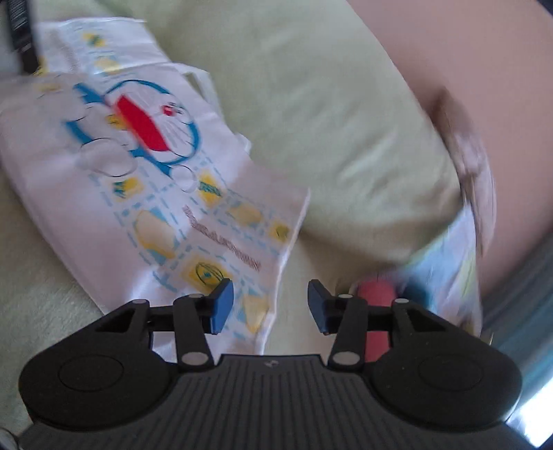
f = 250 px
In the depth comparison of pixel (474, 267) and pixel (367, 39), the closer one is pixel (367, 39).
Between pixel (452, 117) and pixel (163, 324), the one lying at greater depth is pixel (452, 117).
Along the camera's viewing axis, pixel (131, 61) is 26.5 cm out.
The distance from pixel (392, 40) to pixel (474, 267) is 76.1 cm.
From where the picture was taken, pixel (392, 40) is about 61.5 cm away.
